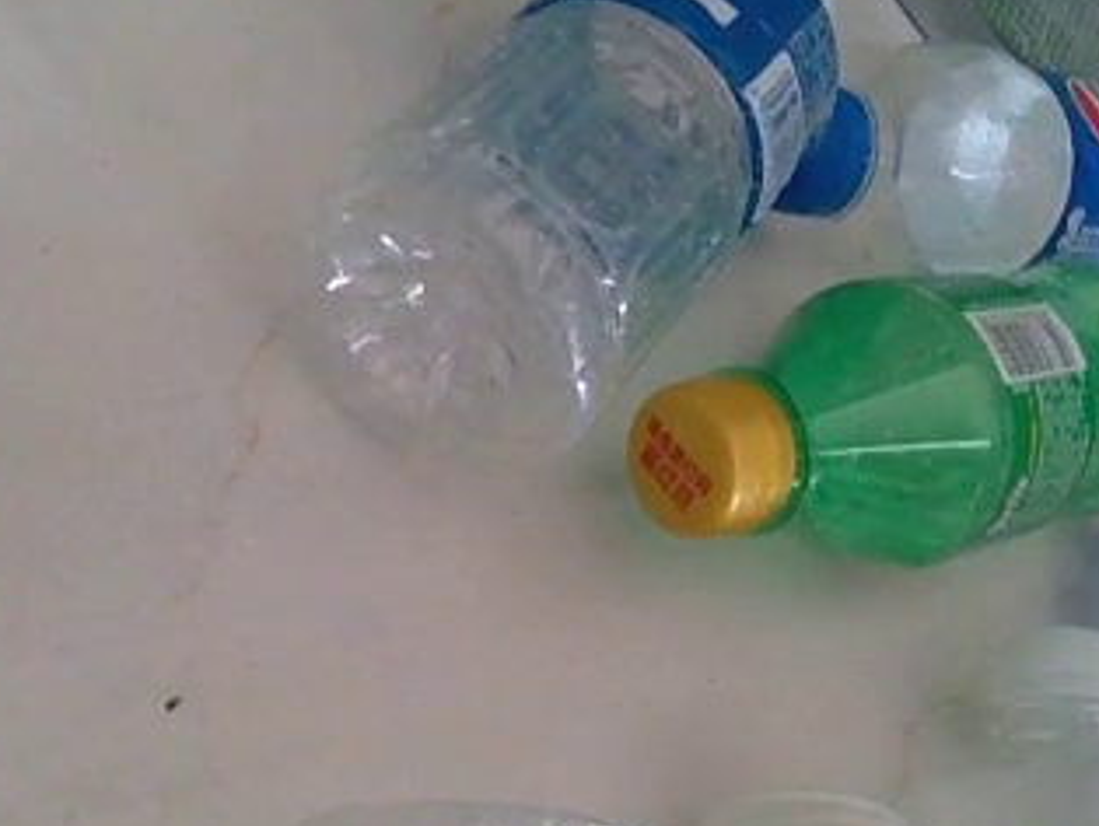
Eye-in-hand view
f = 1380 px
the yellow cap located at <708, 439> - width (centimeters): 3.2
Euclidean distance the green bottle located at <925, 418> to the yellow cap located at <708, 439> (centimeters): 4.7
